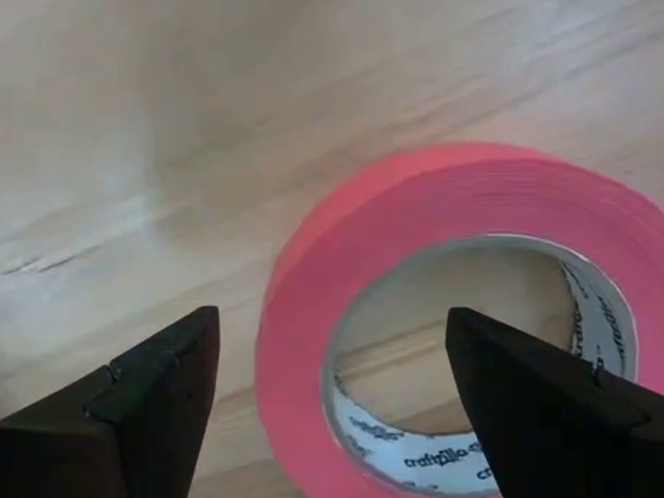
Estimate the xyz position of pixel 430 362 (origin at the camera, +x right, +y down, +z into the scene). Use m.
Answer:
(0.031, 0.037, 0.153)

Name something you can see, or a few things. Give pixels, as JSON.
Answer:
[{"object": "pink tape ring", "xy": [503, 294]}]

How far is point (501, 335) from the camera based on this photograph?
0.298 feet

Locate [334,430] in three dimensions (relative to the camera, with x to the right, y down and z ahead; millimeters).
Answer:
(0, 51, 130)

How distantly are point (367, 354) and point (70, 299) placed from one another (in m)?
0.10

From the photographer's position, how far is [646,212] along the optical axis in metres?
0.11

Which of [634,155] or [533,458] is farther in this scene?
[634,155]

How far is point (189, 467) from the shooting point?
0.09m

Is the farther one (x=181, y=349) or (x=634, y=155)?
(x=634, y=155)

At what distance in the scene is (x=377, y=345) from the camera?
149 mm

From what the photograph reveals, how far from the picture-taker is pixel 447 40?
119 millimetres

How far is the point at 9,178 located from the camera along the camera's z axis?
124mm

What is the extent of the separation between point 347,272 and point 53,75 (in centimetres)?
9.2

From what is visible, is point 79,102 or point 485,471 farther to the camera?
point 485,471

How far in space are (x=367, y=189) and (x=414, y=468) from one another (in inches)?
3.53

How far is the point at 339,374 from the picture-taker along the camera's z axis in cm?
15.3

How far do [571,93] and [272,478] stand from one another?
15.7 centimetres

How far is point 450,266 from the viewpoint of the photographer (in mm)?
141
